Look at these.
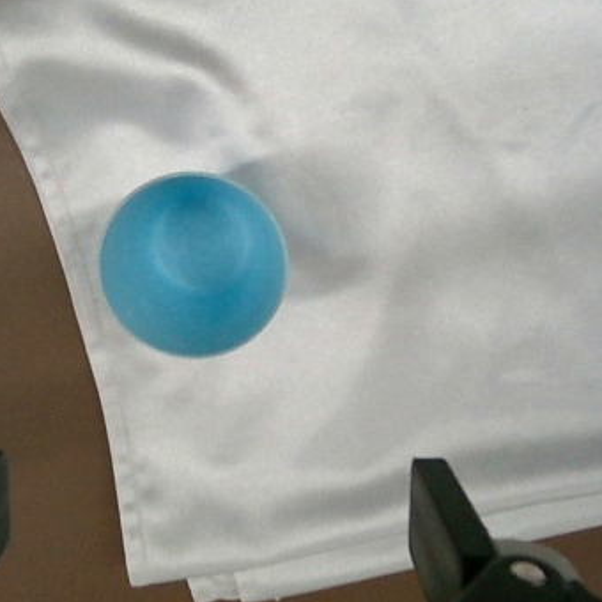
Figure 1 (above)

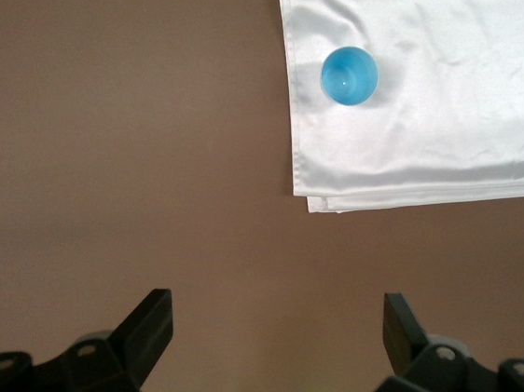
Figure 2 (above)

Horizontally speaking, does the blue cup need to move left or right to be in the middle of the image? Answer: left
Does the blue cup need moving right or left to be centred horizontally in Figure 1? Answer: right
